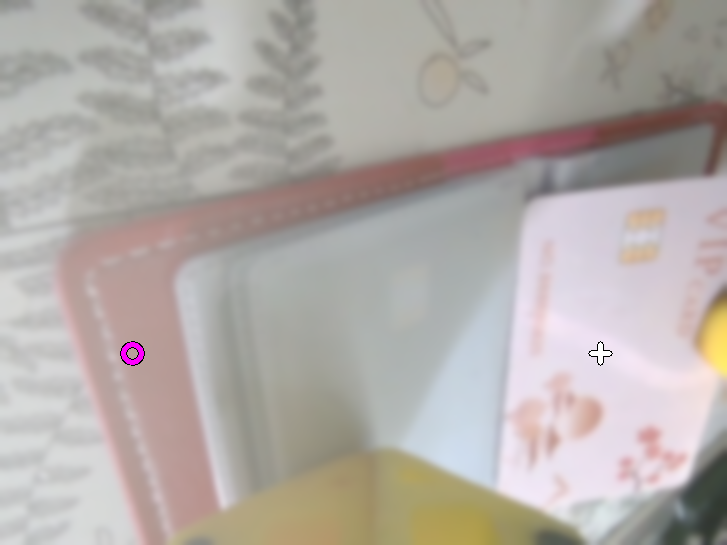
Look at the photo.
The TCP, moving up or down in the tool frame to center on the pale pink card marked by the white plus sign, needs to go 0.8 cm up.
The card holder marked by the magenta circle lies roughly 5.0 cm from the fingertips.
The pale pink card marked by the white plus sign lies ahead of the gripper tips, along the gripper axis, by 2.9 cm.
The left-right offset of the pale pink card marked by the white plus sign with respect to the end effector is 5.1 cm to the right.
